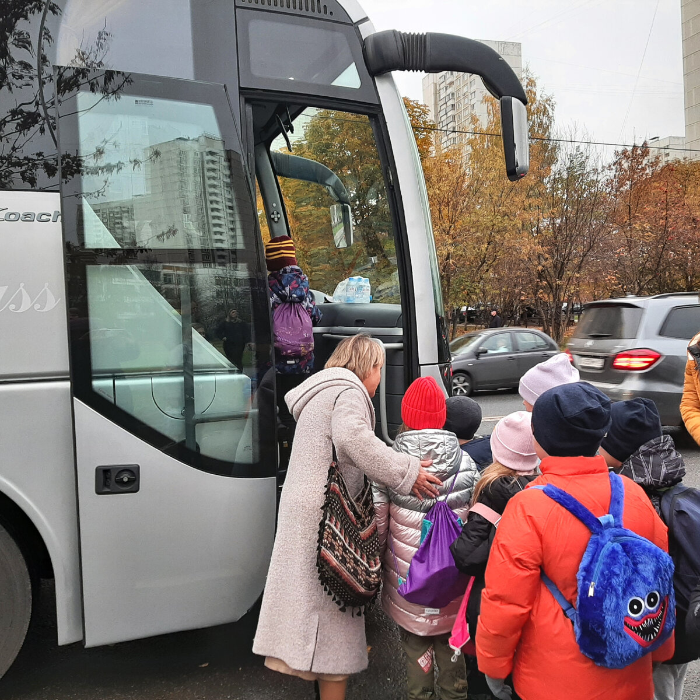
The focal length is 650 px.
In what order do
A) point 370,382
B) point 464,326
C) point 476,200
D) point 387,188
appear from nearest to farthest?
point 370,382 < point 387,188 < point 476,200 < point 464,326

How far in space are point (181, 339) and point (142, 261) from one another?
380mm

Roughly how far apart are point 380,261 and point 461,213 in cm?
1760

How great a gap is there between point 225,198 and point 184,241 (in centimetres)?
28

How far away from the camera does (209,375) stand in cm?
295

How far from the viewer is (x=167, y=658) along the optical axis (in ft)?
11.2

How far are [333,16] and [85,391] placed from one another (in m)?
2.19

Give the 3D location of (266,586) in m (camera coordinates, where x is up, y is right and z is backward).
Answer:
(-0.97, -0.34, -2.65)

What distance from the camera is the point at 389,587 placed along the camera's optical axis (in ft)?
9.14

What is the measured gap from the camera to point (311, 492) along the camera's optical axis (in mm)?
2611

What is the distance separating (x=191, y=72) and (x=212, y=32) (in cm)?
23

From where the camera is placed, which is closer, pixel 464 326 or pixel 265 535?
pixel 265 535

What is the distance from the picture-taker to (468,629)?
7.94 ft

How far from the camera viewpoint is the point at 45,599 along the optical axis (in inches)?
160

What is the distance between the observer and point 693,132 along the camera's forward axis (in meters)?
69.6

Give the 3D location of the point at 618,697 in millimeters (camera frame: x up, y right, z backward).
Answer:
(-1034, 796, -1930)

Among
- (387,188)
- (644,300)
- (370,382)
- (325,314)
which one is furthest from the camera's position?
(644,300)

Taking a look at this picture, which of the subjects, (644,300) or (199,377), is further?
(644,300)

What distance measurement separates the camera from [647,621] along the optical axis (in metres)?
1.86

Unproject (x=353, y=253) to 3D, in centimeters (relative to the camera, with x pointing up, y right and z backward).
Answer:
(61, 2, -410)

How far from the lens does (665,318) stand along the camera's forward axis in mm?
7855

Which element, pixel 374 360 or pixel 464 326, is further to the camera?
pixel 464 326

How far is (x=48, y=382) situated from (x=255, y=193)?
48.9 inches
